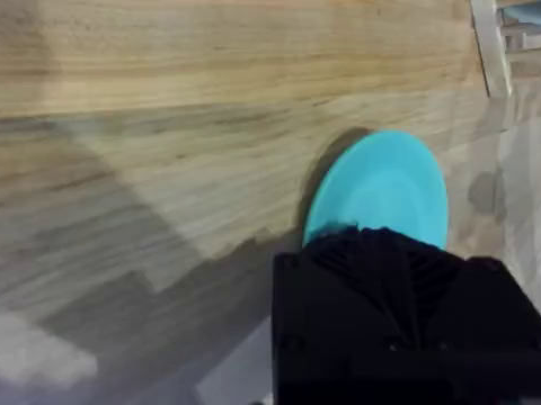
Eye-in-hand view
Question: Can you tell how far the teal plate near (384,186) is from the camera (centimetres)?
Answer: Approximately 23.0 cm.

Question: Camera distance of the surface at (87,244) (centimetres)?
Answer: Approximately 11.8 cm.

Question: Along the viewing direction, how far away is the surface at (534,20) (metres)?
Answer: Approximately 0.297 m.

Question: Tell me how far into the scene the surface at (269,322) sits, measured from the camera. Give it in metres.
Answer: Approximately 0.183 m.

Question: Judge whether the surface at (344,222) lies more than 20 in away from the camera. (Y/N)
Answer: N.

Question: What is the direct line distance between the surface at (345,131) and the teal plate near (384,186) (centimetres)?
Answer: Approximately 4.2 cm.

